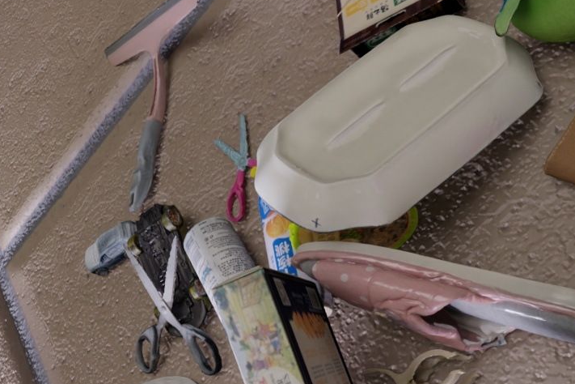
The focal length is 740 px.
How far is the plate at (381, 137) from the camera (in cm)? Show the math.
Opposite edges: (282, 215), (504, 37)
Real span across the line of sight ≈ 23.8 cm
Span in the image = √((504 − 282)² + (215 − 37)²) = 285 px
Depth = focal length × real span ÷ span in the image = 740 × 23.8 ÷ 285 = 61.8 cm
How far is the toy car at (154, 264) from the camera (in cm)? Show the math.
Opposite edges: (157, 204), (194, 326)
Real span across the line of sight ≈ 14.3 cm
Span in the image = √((194 − 157)² + (326 − 204)²) = 127 px
Depth = focal length × real span ÷ span in the image = 740 × 14.3 ÷ 127 = 83.3 cm
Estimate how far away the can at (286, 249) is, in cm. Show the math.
Opposite edges: (264, 201), (329, 317)
Real span across the line of sight ≈ 12.8 cm
Span in the image = √((329 − 264)² + (317 − 201)²) = 133 px
Depth = focal length × real span ÷ span in the image = 740 × 12.8 ÷ 133 = 71.2 cm
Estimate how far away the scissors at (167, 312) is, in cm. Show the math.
Opposite edges: (173, 234), (218, 372)
Real span across the line of sight ≈ 15.5 cm
Span in the image = √((218 − 173)² + (372 − 234)²) = 145 px
Depth = focal length × real span ÷ span in the image = 740 × 15.5 ÷ 145 = 79.1 cm
